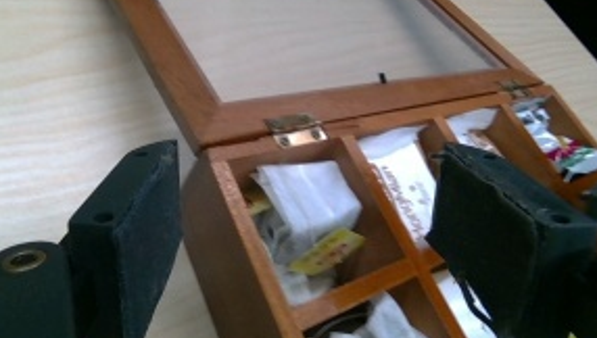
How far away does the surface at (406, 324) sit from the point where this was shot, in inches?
6.7 in
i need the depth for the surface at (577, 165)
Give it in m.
0.274 m
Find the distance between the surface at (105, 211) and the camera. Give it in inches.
2.7 in
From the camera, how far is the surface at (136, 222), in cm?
7.2 cm
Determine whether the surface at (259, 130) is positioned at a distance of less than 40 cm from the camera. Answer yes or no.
yes
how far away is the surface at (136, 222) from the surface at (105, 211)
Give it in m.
0.005 m
